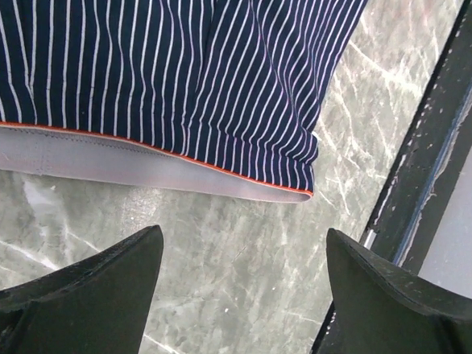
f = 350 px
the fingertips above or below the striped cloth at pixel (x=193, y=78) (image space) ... below
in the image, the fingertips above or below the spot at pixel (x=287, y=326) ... above
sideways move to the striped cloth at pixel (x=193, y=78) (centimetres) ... 3.2 to the left
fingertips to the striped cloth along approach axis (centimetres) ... 9.9
